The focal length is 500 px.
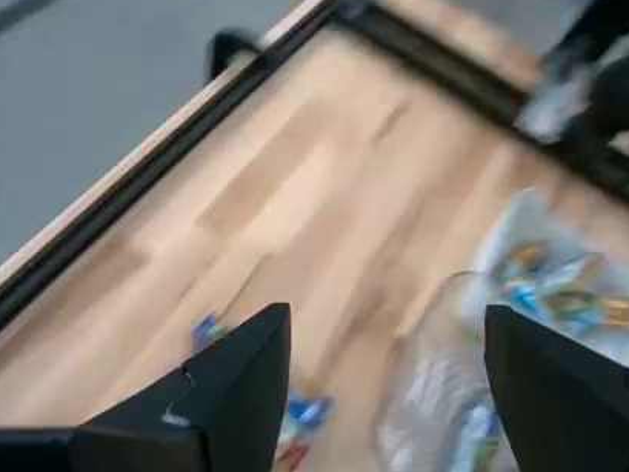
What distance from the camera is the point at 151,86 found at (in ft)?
5.266

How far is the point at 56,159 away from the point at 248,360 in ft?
5.015

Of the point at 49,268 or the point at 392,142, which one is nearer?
the point at 49,268

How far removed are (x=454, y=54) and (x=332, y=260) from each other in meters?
0.359

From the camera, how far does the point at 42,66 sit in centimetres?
156.5

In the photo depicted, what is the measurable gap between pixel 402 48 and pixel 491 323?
1.983ft

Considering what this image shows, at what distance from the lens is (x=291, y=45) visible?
1.977 ft

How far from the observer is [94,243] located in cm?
45.0

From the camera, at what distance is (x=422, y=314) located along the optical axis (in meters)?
0.481

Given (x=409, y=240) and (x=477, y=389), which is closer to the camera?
(x=477, y=389)

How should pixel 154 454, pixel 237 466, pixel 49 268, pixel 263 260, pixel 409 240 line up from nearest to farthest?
pixel 154 454 → pixel 237 466 → pixel 49 268 → pixel 263 260 → pixel 409 240

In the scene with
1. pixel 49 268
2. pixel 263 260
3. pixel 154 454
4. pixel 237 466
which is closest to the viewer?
pixel 154 454

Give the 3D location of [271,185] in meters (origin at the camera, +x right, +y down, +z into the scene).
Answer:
(-0.043, -0.052, 0.516)

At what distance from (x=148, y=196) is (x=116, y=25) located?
1.488 meters

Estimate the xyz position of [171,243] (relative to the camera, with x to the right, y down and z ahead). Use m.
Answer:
(-0.130, 0.007, 0.465)

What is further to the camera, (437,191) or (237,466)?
(437,191)

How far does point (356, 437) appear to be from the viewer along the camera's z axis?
0.414 m

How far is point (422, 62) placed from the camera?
2.079 ft

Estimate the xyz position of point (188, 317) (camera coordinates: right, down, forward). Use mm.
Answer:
(-108, 70, 435)

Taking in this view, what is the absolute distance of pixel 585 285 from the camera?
486mm

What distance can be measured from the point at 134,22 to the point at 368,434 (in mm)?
1719

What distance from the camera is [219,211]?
0.491 meters

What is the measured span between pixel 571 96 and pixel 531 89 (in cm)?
5.8
